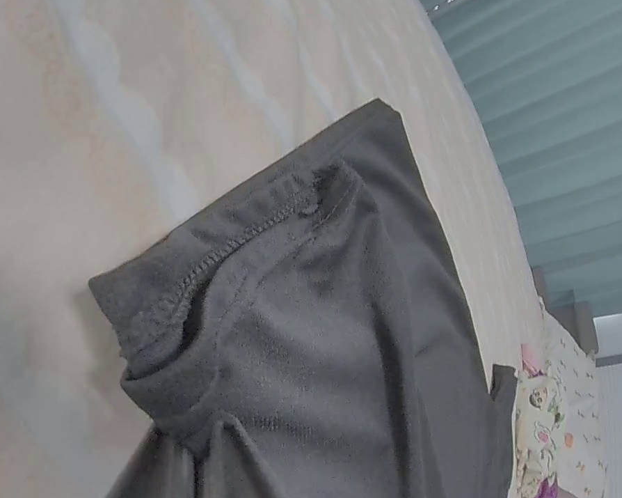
Of the spot at pixel (65, 402) and the spot at pixel (321, 272), is the latter farther from the camera?
yes
Depth reading at the spot at pixel (136, 174)? [mm]
104
Find the distance between the spot at pixel (368, 225) and the camera. [mm]
215
